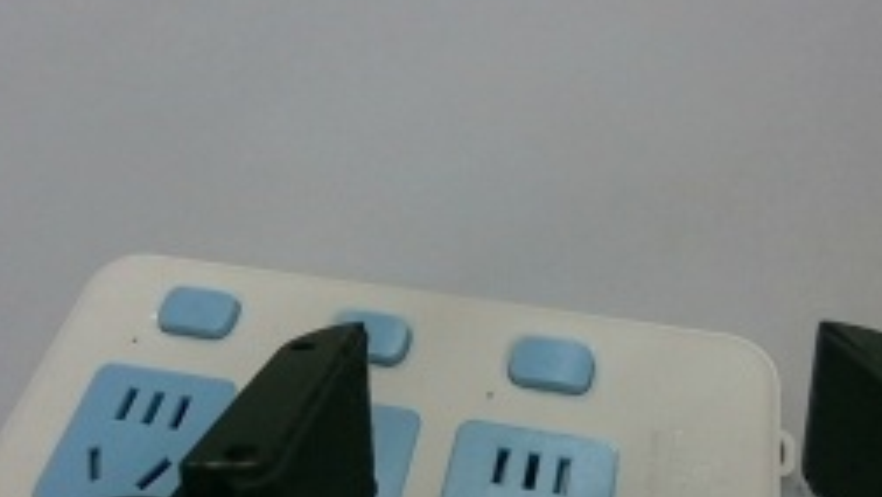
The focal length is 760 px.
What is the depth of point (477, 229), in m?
0.229
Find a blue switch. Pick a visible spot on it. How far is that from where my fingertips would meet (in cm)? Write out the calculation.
Where the fingertips would meet: pixel (593, 372), depth ≈ 11.4 cm
Blue switch: pixel (551, 362), depth ≈ 16.8 cm
Ahead = object depth − fingertip depth = 16.8 − 11.4 = 5.4 cm
Right of the fingertips ≈ -0.5 cm
Down from the fingertips ≈ 0.1 cm
Total distance = √(ahead² + right² + down²) = √(5.4² + (-0.5)² + 0.1²) = 5.4 cm
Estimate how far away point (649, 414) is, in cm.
16.3
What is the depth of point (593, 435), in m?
0.161
